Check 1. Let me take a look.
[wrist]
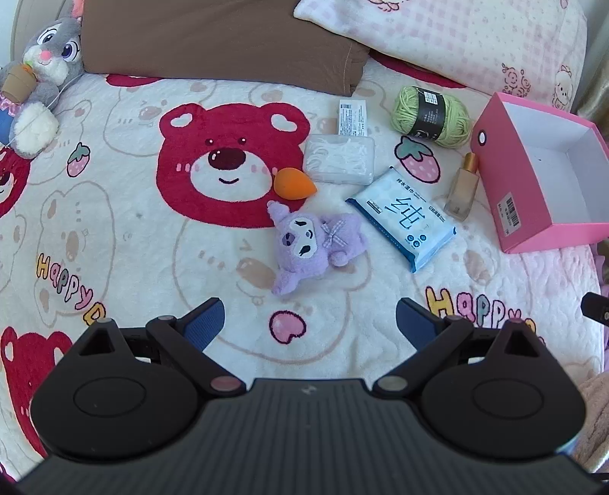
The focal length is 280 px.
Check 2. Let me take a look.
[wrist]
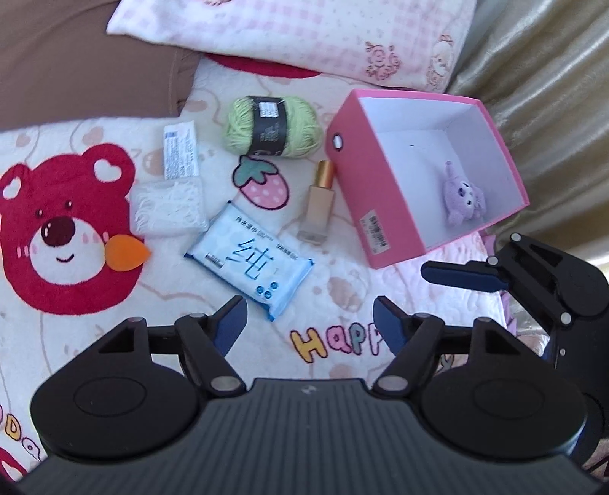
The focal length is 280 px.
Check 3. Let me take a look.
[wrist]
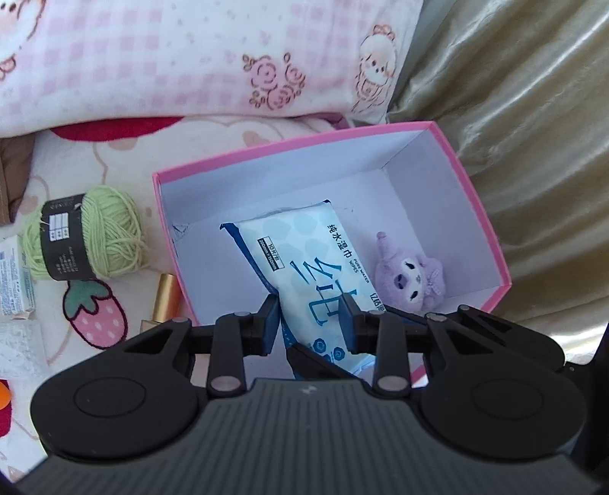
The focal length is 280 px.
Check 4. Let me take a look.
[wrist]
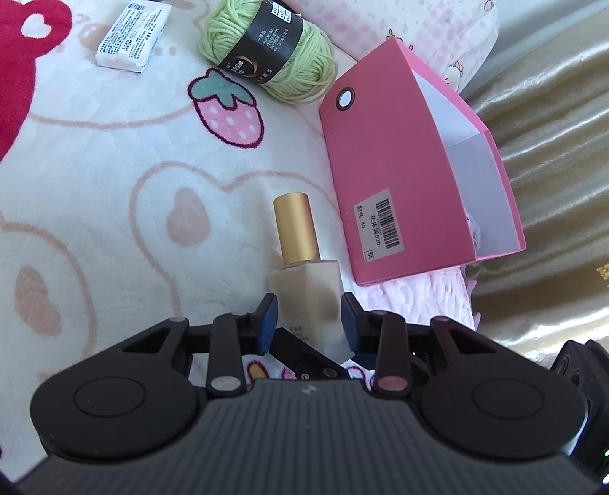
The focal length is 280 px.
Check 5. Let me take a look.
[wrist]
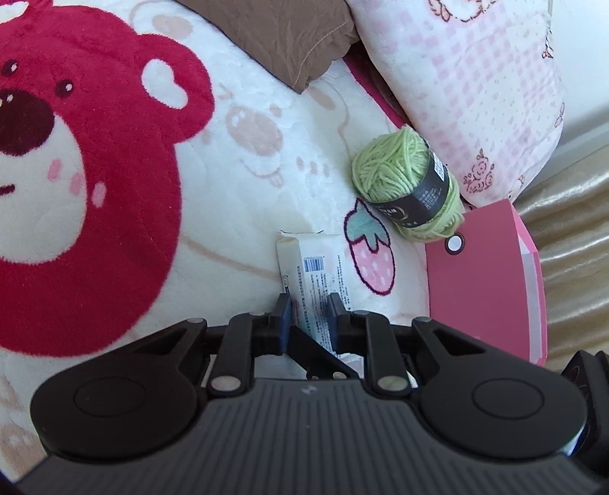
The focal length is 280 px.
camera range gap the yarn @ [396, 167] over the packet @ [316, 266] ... 35 mm
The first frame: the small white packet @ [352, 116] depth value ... 381 mm
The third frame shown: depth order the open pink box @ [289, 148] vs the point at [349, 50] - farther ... the point at [349, 50]
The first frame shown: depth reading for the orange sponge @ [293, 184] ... 338 mm
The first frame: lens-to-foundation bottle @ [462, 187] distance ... 336 mm
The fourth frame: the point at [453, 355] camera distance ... 66 mm
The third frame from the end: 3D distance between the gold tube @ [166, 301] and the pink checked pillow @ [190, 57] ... 238 mm
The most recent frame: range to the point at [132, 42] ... 131 mm
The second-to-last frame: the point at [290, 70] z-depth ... 196 mm
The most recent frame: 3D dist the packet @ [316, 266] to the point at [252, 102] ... 130 mm
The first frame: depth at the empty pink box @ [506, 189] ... 304 mm
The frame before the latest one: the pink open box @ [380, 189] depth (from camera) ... 214 mm
